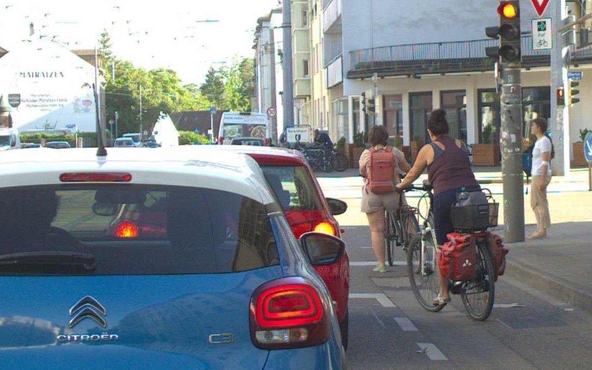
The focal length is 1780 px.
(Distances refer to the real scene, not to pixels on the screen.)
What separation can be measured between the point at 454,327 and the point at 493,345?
4.38 feet

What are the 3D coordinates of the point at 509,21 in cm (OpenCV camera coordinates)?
(891, -677, 7391)

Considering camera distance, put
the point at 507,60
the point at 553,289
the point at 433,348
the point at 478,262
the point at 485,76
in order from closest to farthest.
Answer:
1. the point at 433,348
2. the point at 478,262
3. the point at 553,289
4. the point at 507,60
5. the point at 485,76

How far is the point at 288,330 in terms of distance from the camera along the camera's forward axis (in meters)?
5.81

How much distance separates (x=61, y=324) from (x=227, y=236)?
2.05 ft

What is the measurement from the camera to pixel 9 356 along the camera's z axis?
5.60m

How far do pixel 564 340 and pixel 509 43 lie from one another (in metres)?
61.4

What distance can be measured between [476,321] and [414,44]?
59.1m

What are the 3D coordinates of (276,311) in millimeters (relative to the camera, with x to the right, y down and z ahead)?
(-64, 407, 5803)

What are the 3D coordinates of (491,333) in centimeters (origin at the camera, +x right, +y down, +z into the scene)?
(155, 117, 1411)

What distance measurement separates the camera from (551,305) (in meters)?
15.9

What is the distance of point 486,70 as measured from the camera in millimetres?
66699

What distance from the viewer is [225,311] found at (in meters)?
5.71

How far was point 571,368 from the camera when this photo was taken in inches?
462

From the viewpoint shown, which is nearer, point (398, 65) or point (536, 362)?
point (536, 362)

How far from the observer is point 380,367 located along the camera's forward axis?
11906 mm

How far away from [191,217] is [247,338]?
1.61 ft

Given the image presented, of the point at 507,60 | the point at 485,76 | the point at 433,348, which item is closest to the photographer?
the point at 433,348

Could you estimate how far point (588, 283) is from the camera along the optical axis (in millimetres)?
16476

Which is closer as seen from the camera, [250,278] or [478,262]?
[250,278]

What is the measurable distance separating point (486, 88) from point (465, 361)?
58261 millimetres

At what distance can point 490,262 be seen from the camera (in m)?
14.3

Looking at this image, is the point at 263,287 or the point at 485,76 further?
the point at 485,76
